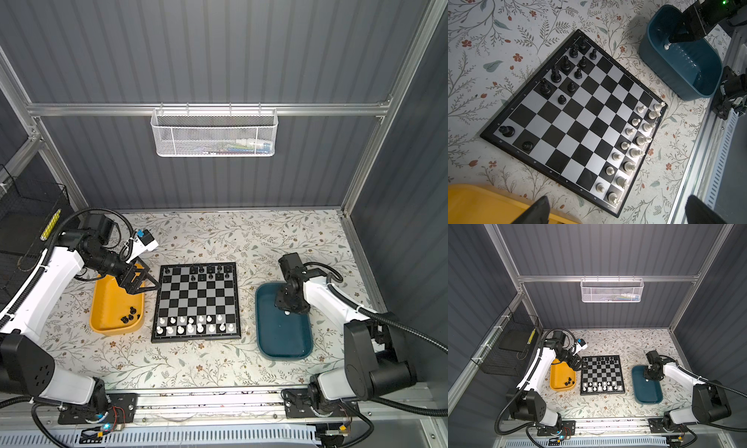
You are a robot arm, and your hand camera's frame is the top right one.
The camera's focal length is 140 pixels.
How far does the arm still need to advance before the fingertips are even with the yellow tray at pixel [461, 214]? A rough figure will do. 7 cm.
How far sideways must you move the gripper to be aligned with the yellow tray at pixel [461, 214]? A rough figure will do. It's 24 cm to the left.
